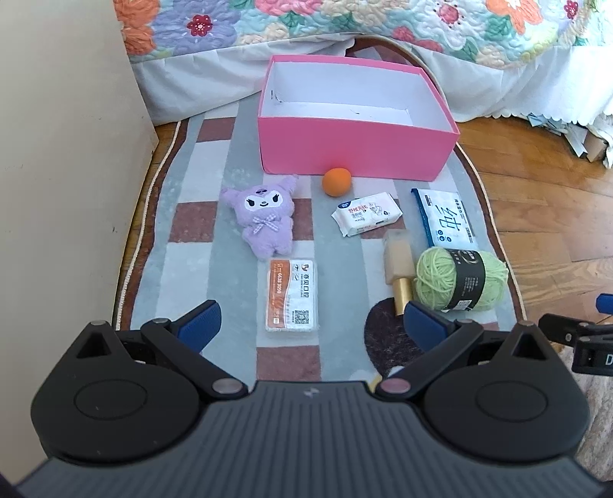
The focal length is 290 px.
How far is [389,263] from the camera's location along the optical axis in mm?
345

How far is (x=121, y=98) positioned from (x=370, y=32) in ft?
1.552

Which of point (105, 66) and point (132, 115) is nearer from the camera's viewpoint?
point (105, 66)

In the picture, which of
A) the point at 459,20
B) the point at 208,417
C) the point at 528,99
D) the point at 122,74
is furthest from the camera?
the point at 528,99

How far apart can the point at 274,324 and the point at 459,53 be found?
58.0cm

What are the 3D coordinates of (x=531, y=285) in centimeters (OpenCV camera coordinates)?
(37.1, 8.2, 36.7)

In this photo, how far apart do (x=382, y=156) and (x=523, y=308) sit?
12.85 inches

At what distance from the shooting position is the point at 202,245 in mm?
372

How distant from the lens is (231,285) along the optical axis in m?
0.346

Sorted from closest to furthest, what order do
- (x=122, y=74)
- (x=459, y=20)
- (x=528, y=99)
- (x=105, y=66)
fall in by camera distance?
(x=105, y=66) < (x=122, y=74) < (x=459, y=20) < (x=528, y=99)

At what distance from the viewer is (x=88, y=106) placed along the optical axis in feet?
0.812

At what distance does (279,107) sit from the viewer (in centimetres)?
52.8

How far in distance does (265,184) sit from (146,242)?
0.201 m

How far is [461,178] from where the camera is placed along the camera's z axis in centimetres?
46.4

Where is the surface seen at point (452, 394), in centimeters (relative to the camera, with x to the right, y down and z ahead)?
(3.3, 3.7, 5.3)

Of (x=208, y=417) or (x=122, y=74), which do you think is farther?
(x=122, y=74)

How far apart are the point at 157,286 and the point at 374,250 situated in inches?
11.67

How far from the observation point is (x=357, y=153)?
39.7 cm

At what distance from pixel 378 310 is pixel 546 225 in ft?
1.387

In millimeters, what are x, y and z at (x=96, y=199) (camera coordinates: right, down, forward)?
(-271, -48, 287)

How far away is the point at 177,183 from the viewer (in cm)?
42.5

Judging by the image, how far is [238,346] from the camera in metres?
0.310
